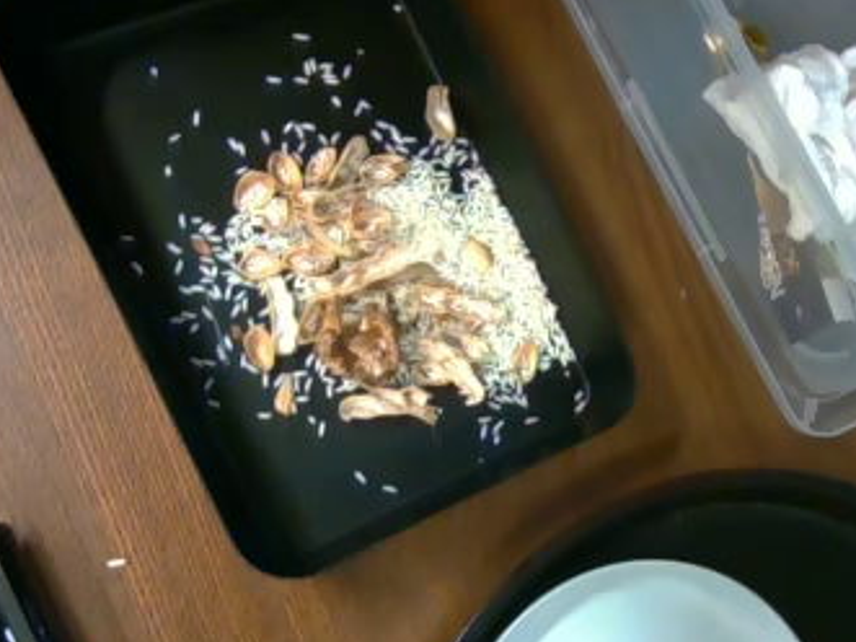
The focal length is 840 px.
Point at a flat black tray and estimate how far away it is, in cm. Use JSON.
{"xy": [112, 128], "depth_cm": 36.7}
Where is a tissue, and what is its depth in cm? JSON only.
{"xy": [836, 115], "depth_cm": 41.4}
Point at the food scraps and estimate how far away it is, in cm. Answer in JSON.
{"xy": [371, 280], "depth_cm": 38.4}
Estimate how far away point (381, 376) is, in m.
0.38
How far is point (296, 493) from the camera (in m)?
0.37
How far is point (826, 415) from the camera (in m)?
0.44
